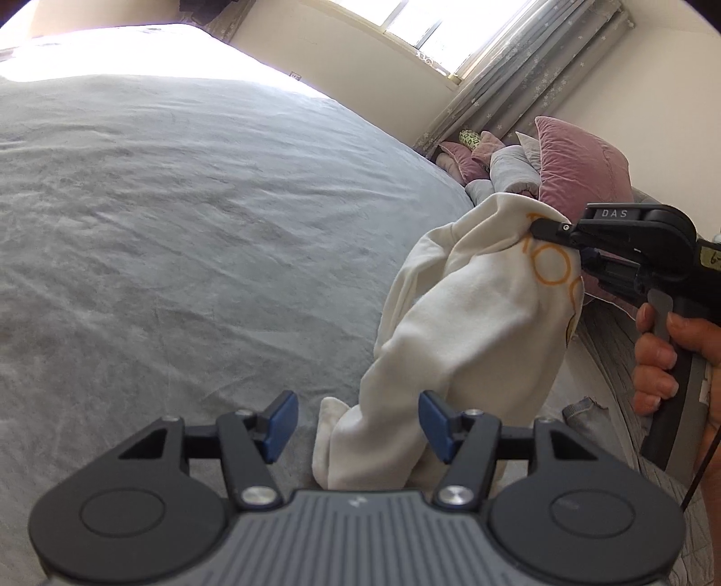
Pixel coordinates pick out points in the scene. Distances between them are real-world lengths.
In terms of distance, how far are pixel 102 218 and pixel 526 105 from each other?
257.5 centimetres

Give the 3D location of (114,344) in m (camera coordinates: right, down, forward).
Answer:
(-0.165, 0.018, 0.184)

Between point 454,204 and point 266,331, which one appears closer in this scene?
point 266,331

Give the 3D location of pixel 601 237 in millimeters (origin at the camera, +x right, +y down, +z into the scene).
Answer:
(159, -52, 173)

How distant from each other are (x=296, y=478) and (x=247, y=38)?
2649 mm

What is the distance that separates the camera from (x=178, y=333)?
0.731 feet

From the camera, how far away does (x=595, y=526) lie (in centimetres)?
4.2

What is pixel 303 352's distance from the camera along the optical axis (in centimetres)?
28.5

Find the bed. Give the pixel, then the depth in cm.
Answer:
(180,216), 29.7 cm

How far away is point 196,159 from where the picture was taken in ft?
1.219

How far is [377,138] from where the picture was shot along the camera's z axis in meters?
1.091

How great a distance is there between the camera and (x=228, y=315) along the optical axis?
10.31 inches

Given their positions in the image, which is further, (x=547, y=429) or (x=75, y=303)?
(x=75, y=303)

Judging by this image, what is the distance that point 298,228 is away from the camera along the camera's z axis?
0.406 metres

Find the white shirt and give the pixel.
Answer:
(473, 325)

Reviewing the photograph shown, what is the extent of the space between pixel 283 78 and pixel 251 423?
135.7cm

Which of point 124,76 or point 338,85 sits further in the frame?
point 338,85

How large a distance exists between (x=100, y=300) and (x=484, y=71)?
2420mm

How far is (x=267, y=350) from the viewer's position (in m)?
0.263
